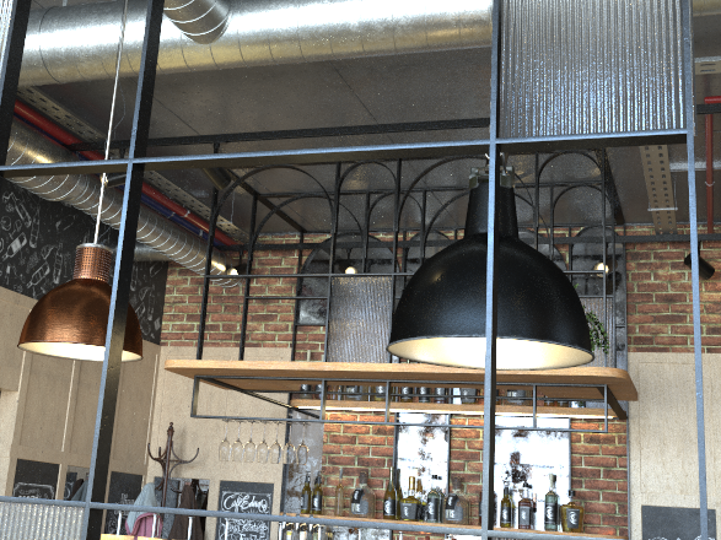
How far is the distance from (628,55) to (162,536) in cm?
600

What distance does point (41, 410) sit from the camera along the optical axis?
617cm

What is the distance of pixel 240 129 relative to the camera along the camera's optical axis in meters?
5.49

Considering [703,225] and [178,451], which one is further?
[178,451]

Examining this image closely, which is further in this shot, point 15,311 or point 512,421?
point 512,421

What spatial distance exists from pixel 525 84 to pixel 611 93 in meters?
0.15

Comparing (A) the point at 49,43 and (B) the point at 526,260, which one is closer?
(B) the point at 526,260

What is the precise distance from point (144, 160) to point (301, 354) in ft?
17.0

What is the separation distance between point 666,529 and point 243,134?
334cm

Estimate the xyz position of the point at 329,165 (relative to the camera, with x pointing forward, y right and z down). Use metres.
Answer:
(5.98, -0.17, -0.58)

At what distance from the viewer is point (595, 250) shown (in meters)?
6.82

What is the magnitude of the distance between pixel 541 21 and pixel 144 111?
2.66ft

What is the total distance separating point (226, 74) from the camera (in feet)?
15.7

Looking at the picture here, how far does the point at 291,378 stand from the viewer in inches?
223

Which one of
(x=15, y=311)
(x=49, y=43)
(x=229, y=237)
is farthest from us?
(x=229, y=237)

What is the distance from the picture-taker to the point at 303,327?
728 centimetres

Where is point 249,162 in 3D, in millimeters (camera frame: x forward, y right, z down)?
(2093, -216, -210)

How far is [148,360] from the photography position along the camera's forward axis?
738cm

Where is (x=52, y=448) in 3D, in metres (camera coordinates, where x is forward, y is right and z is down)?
(6.27, -1.78, 1.03)

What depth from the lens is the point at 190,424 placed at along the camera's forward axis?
289 inches

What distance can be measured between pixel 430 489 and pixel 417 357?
3939mm

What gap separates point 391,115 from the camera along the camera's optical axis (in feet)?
17.1

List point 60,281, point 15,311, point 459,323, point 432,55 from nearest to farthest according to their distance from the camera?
1. point 459,323
2. point 432,55
3. point 15,311
4. point 60,281
